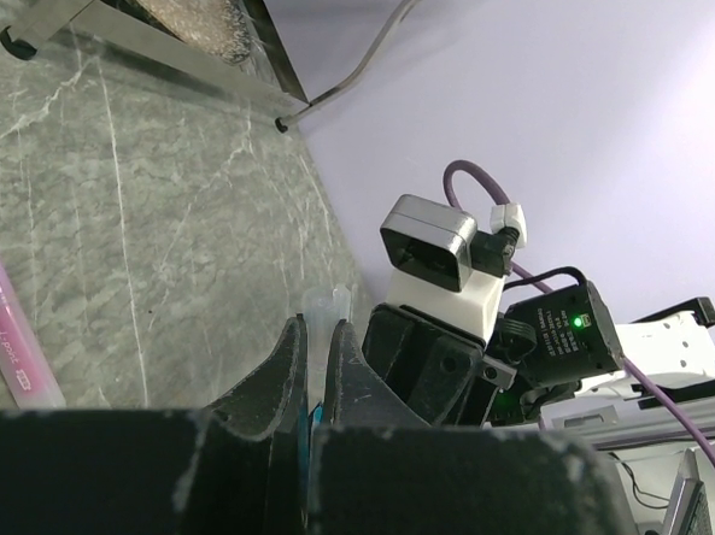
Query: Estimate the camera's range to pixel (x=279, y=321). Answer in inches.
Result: Roughly 21.4in from the viewpoint.
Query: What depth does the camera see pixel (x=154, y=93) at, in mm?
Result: Roughly 478mm.
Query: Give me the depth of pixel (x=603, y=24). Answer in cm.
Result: 65.4cm from the camera.
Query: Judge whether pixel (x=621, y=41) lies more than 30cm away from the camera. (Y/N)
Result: Y
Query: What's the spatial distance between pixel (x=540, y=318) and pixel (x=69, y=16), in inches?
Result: Roughly 15.3in.
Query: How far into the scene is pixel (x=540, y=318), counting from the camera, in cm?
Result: Close to 28.3cm.
